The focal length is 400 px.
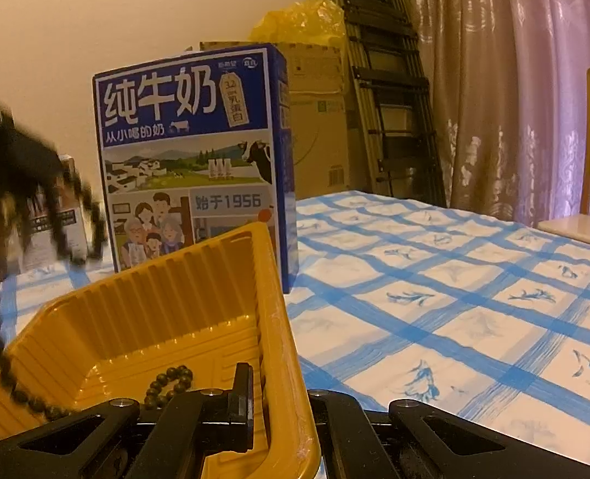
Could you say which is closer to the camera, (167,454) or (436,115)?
(167,454)

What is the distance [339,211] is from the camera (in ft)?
2.834

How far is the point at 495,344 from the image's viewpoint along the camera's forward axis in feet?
1.055

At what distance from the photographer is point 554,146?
1301 millimetres

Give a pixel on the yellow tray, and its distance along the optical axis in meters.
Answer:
(175, 302), 0.319 meters

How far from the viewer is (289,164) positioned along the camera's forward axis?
45.7cm

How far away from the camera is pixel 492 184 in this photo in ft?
5.240

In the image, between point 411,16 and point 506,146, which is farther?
point 411,16

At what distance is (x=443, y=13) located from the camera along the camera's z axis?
5.091ft

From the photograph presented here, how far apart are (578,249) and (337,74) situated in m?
0.717

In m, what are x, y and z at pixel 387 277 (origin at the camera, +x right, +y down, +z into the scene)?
(0.115, 0.045, 0.495)

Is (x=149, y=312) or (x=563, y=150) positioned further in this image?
(x=563, y=150)

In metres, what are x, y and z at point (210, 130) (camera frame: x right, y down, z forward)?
(-0.089, -0.118, 0.426)

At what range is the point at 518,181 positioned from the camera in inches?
56.25

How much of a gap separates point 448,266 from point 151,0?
4.121 ft

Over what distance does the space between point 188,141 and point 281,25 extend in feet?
3.291

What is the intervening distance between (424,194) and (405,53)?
0.664 m

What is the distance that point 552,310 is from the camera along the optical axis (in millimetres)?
371
